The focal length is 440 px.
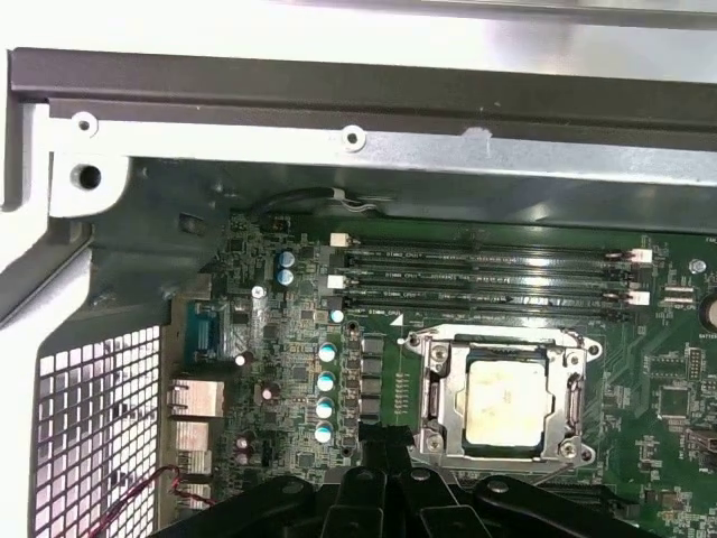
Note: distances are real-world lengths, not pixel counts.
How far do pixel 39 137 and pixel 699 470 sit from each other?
0.314 metres

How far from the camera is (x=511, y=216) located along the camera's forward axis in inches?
8.23

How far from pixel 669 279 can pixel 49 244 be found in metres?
0.269

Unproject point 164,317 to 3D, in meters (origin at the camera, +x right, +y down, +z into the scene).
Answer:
(-0.088, 0.020, 0.199)

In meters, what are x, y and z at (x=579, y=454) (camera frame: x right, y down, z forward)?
(0.116, 0.095, 0.231)

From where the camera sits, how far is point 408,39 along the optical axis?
0.810ft

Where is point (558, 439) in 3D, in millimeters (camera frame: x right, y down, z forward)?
(103, 85, 227)

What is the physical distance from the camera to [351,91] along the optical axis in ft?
0.265

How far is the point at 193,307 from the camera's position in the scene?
0.738 ft

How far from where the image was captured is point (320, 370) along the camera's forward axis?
0.768 feet

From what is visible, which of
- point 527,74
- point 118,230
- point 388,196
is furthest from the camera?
point 388,196

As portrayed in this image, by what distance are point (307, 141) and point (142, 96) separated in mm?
32

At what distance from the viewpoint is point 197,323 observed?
22.5 centimetres

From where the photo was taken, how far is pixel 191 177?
14.4 centimetres

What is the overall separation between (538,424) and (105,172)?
0.223 metres

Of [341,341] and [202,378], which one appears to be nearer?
[202,378]

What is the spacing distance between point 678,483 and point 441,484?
0.206 meters

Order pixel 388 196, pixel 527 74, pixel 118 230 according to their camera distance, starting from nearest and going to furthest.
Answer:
1. pixel 527 74
2. pixel 118 230
3. pixel 388 196

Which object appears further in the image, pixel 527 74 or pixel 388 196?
pixel 388 196

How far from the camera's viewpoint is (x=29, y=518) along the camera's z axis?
0.322 feet

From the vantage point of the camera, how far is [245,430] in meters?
0.234

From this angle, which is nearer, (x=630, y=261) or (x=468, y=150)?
(x=468, y=150)
